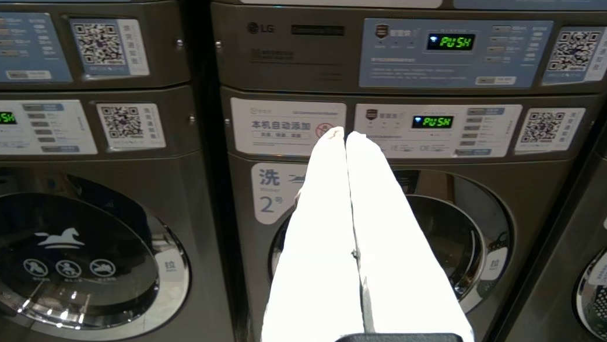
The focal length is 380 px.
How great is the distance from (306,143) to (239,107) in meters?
0.129

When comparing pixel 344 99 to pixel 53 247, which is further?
pixel 53 247

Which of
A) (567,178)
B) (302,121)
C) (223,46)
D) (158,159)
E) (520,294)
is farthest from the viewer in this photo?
(520,294)

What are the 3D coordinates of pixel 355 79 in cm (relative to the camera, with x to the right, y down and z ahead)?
(8.3, -14.4, 59.8)

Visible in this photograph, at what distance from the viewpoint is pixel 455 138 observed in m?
0.662

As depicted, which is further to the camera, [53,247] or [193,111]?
[53,247]

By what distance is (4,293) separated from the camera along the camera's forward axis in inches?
36.58

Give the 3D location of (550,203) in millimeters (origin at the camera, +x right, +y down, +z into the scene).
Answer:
(511, 67, 777)

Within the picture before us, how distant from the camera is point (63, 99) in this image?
0.626m

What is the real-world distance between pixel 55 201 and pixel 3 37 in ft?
1.091

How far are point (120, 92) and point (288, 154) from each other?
294 millimetres

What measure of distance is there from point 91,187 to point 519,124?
79.3cm

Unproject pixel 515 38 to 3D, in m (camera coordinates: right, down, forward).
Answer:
(0.316, -0.197, 0.562)

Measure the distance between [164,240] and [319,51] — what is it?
52.5cm

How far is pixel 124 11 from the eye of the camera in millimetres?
556

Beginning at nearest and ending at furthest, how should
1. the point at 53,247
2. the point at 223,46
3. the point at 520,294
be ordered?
the point at 223,46 → the point at 53,247 → the point at 520,294

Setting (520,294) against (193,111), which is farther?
(520,294)

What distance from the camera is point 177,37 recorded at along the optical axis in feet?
1.972

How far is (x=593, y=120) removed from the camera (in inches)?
26.08

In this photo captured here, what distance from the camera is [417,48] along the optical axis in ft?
1.860

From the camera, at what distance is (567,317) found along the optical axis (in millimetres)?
942

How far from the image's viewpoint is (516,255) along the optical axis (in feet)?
2.817

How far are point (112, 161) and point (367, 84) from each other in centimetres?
47.5
